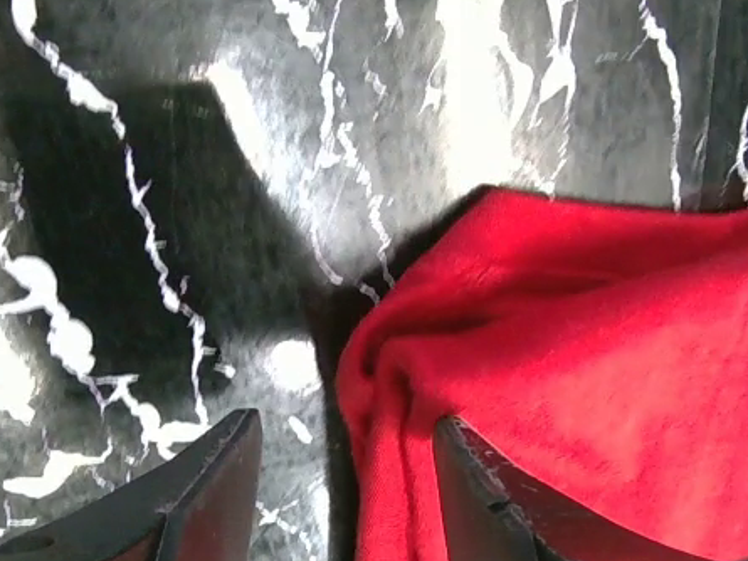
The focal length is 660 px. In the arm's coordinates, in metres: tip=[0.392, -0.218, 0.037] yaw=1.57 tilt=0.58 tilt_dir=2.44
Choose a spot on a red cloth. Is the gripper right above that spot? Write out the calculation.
Red cloth: at (683, 370)
Spot straight below the gripper: (312, 385)
Error right in the image ≈ 0.090 m
Error up in the image ≈ 0.004 m
Image right, in the arm's axes = (cos(yaw), sin(yaw)) = (cos(1.57), sin(1.57)) = (0.001, 1.000)
Image up, in the arm's axes = (-sin(yaw), cos(yaw)) = (-1.000, 0.001)
Move = error right × image right + error up × image up = 0.090 × (0.001, 1.000) + 0.004 × (-1.000, 0.001) = (-0.004, 0.090) m
New position = tip + move = (0.392, -0.218) + (-0.004, 0.090) = (0.388, -0.128) m
Distance to move = √((-0.004)² + 0.090²) = 0.090 m
Lined up (within 0.02 m)? 0.090 ≥ 0.02, so no
